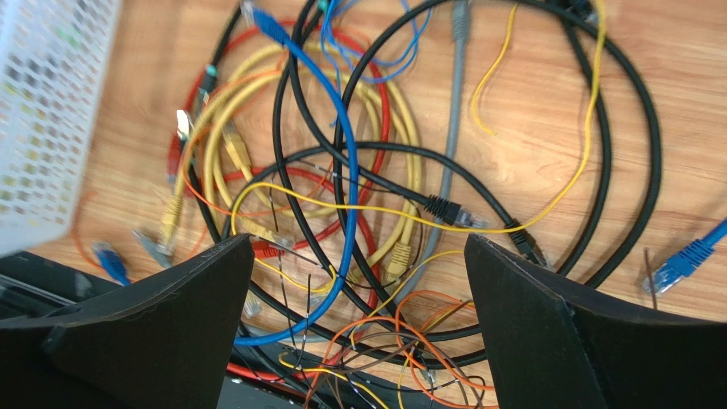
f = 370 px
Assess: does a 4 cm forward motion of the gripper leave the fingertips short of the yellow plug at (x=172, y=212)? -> Yes.
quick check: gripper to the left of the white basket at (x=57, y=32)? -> No.
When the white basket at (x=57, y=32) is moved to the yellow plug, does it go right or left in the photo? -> Right.
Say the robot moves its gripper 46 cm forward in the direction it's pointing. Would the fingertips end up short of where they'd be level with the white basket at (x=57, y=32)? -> No.
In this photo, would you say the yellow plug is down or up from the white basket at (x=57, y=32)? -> Down.
